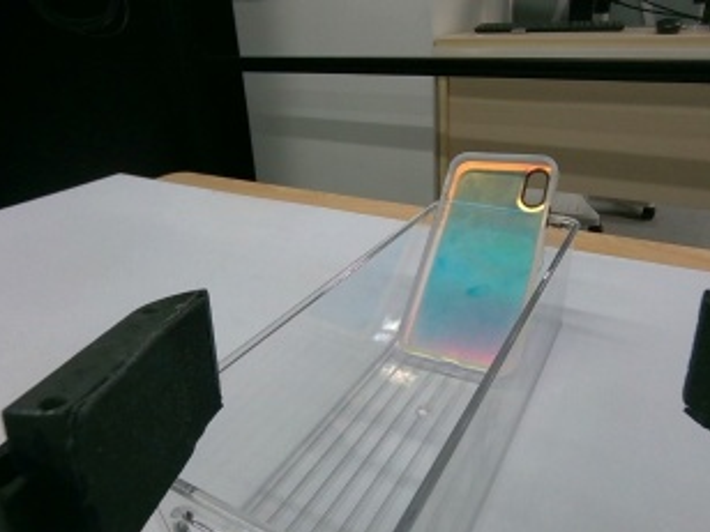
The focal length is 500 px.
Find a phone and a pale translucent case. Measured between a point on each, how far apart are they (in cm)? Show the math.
Phone: pixel (482, 259), depth: about 31.6 cm
Pale translucent case: pixel (349, 454), depth: about 24.1 cm
Offset in the image plane: about 12.3 cm
Depth offset = 31.6 - 24.1 = 7.5 cm
Straight-line distance = sqrt(offset in the image plane^2 + depth offset^2) = sqrt(12.3^2 + 7.5^2) = 14.4 cm
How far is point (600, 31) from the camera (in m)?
1.410
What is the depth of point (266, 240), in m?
0.481
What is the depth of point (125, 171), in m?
1.461
